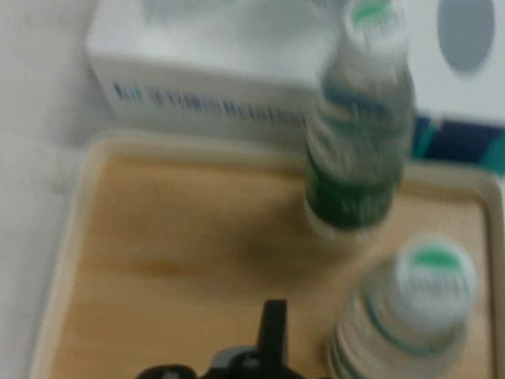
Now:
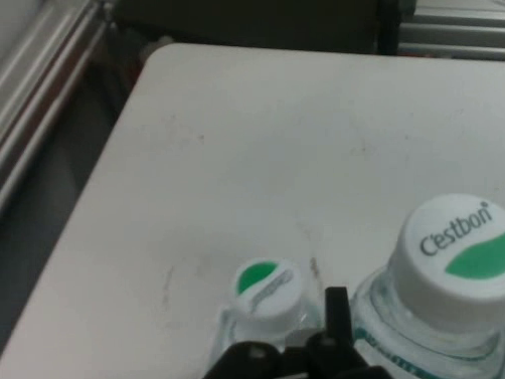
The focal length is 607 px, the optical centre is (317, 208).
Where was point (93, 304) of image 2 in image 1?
out of view
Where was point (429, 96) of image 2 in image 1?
out of view
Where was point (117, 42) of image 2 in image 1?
out of view
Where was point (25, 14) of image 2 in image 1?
out of view
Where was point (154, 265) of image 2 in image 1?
out of view
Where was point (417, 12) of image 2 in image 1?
out of view
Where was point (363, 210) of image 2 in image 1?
out of view
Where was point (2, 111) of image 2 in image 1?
out of view
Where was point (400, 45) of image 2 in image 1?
out of view
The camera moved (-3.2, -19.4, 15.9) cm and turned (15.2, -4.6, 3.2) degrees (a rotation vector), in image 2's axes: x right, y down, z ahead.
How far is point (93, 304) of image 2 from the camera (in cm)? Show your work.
In image 1: out of view, so can't triangulate
Estimated depth ≈ 47.1 cm
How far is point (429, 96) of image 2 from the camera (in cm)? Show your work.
In image 1: out of view, so can't triangulate
Estimated depth ≈ 59.8 cm
